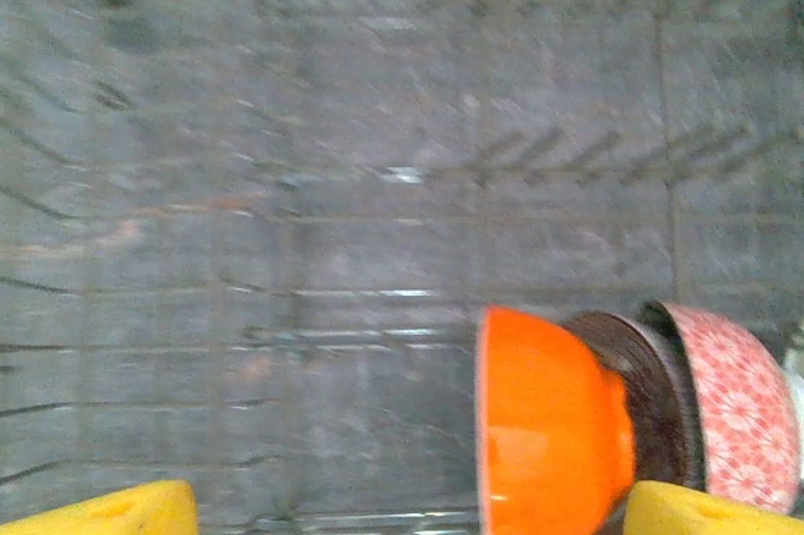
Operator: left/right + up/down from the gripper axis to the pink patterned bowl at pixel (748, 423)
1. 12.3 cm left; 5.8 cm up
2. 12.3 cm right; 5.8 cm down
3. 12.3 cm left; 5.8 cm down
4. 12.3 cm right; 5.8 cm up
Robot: 2
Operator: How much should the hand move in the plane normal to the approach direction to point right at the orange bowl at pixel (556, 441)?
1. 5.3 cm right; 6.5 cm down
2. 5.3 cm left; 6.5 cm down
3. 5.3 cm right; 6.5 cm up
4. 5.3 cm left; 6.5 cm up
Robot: 1
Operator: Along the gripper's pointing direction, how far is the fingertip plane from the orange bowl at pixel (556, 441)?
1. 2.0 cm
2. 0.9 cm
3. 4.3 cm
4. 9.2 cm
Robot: 4
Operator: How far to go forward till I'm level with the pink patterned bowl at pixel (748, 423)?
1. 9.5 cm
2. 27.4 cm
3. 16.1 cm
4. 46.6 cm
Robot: 1
